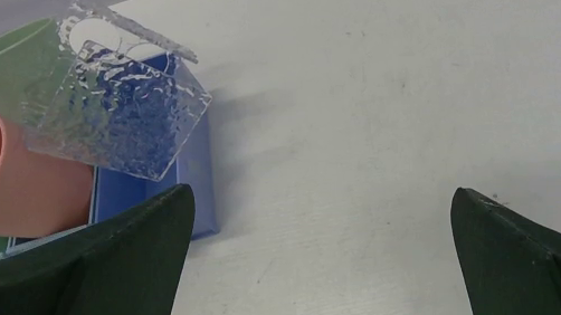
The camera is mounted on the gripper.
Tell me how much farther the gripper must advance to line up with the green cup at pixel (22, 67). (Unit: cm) 18.3 cm
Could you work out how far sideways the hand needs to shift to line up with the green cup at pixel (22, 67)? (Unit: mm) 238 mm left
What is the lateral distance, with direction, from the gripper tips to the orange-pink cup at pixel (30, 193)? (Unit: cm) 20.8 cm left
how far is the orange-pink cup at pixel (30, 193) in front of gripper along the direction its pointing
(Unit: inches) 3.5 in
